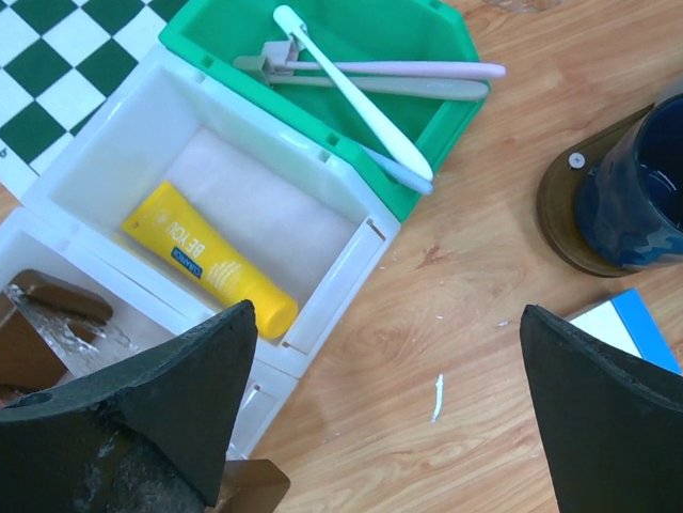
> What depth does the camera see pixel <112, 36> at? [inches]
14.9in
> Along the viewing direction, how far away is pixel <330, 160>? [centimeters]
26.7cm
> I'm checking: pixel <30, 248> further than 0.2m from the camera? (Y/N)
Y
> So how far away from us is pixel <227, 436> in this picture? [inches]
5.0in
